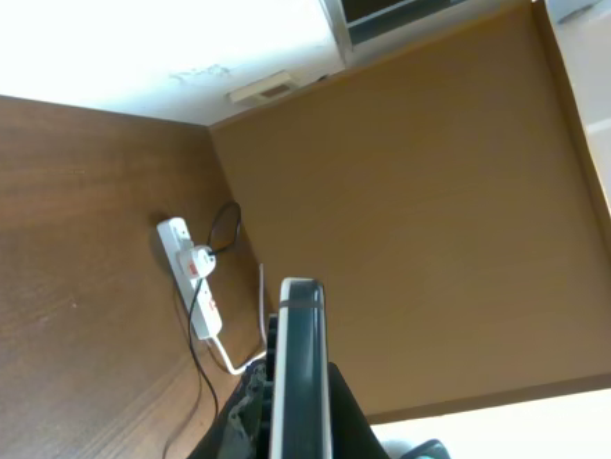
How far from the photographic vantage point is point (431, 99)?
1010 millimetres

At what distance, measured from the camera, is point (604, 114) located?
2.04m

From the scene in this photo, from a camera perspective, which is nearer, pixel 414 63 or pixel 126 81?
pixel 126 81

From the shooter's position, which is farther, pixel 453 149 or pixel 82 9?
pixel 453 149

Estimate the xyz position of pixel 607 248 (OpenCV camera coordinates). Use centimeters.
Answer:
(66.0, 4.2, 98.2)

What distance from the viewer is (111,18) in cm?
42.3

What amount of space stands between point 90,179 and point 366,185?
0.63 m

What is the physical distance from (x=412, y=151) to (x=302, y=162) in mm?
257

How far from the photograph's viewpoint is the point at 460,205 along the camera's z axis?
1029 mm

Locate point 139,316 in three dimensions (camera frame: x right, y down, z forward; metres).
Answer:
(-0.228, 0.119, 0.613)

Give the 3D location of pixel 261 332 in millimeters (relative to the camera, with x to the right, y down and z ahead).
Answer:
(-102, 233, 1029)

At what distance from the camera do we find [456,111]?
100.4 cm

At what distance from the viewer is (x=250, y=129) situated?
1.10 metres

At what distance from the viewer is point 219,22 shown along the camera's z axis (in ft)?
1.70

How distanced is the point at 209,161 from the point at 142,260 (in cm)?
44.2

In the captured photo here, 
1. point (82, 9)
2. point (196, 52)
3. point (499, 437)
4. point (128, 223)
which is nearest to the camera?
point (82, 9)

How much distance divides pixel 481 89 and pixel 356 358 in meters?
0.70

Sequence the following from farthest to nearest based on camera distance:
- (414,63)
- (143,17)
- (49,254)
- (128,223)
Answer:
1. (414,63)
2. (128,223)
3. (49,254)
4. (143,17)

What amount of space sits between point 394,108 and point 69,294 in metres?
0.78

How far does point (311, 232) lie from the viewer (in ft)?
3.62

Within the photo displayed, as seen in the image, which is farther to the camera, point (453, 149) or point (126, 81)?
point (453, 149)

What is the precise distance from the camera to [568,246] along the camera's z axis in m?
1.00

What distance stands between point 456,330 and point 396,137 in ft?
1.56
